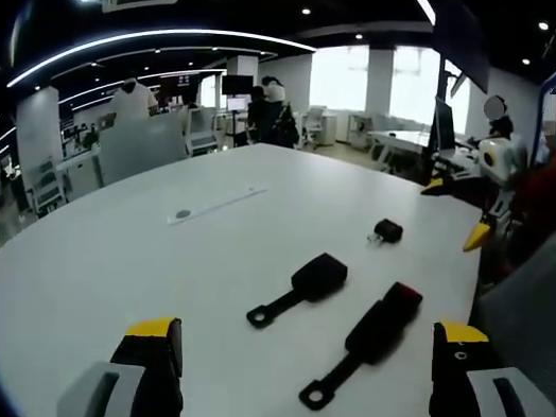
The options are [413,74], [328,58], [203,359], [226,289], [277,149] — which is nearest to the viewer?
[203,359]

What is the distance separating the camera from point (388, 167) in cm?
219.0

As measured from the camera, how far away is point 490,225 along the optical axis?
0.21 m

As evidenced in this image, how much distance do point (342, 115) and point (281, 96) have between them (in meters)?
2.17

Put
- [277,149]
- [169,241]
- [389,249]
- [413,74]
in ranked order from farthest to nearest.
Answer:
[413,74], [277,149], [169,241], [389,249]

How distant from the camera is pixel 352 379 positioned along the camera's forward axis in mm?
180

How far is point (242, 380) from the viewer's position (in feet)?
0.62

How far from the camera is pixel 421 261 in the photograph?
13.30 inches

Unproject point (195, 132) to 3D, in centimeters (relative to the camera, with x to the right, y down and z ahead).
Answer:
(-106.0, -96.1, 260.3)

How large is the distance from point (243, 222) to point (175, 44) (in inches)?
235.60

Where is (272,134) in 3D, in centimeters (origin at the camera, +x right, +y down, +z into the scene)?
(-9.4, -99.8, 291.3)

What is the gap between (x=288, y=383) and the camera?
184 millimetres

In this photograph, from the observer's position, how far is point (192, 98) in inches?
117.59

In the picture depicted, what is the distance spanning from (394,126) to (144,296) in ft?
13.35

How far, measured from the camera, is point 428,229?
426 mm

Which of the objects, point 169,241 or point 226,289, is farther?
point 169,241

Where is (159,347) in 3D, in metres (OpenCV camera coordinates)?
(-0.051, 0.055, 0.070)

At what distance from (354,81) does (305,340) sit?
514.7 centimetres

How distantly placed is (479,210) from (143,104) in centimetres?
300.9

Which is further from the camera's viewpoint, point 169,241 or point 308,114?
point 308,114

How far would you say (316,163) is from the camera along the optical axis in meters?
0.87

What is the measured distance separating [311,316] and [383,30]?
498.4cm

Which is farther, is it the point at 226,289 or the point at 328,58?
the point at 328,58
